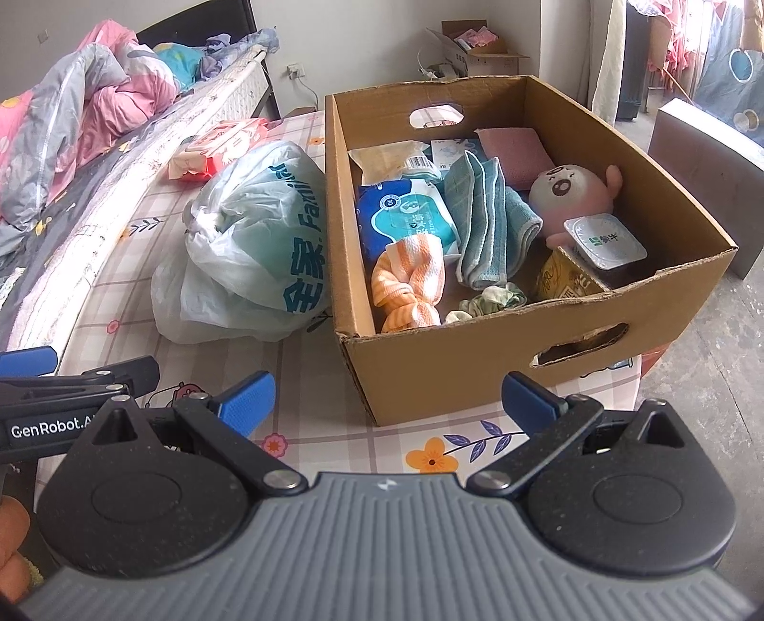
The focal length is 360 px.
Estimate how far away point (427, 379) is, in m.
0.20
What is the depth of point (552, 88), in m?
0.37
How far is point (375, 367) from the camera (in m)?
0.18
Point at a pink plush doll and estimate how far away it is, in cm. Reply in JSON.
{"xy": [563, 192], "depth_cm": 29.6}
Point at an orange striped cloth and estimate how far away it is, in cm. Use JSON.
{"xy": [409, 273], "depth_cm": 27.3}
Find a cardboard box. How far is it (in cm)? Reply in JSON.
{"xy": [439, 369], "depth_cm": 19.2}
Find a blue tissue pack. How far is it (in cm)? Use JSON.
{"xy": [394, 210], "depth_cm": 34.3}
